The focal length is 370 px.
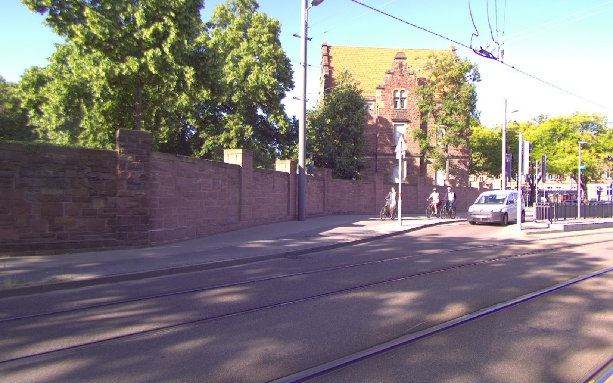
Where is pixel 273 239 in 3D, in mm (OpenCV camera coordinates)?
(-950, 1317, 10547)

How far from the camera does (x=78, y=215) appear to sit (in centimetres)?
836

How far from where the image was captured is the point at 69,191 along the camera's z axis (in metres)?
8.26

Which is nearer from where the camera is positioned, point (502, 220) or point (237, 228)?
point (237, 228)

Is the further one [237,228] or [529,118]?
[529,118]

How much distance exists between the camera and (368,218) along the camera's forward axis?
18555 millimetres

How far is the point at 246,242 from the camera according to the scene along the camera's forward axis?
31.9 feet

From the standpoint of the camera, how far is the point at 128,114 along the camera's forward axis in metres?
20.5

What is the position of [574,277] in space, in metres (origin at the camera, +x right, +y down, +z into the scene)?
(5.02, 1.55, 6.90)

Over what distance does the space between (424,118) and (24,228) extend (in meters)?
38.5

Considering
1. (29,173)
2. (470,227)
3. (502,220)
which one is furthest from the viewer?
(502,220)

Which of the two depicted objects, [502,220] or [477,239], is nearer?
[477,239]

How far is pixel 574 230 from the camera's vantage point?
15857 mm

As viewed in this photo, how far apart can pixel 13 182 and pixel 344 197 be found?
17123 millimetres

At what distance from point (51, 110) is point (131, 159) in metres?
8.35

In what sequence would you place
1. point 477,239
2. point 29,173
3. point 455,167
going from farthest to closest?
point 455,167 > point 477,239 > point 29,173

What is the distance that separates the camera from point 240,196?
508 inches

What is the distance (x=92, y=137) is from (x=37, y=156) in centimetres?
3632

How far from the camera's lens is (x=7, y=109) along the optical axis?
198 feet

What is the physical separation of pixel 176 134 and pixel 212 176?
2668cm

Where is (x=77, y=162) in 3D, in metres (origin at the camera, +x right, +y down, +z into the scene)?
(-5.20, -0.63, 8.30)

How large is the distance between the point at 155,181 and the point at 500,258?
8.75 m

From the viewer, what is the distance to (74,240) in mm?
8245
